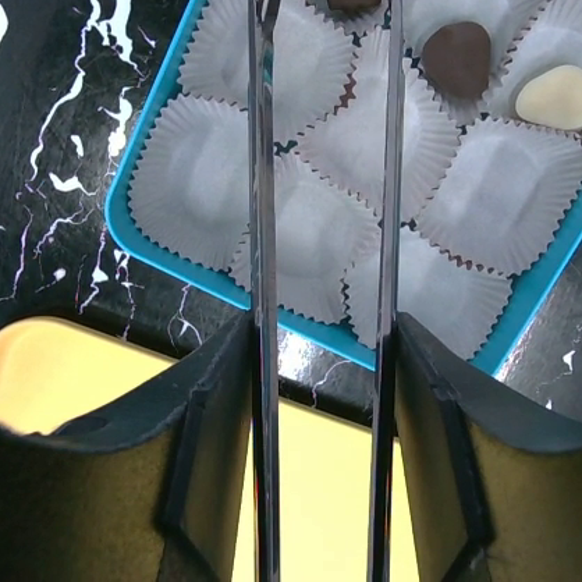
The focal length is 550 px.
1. Is the gap between the fingertips and the chocolate near (457, 49) smaller than 38 cm? Reply YES or NO.
YES
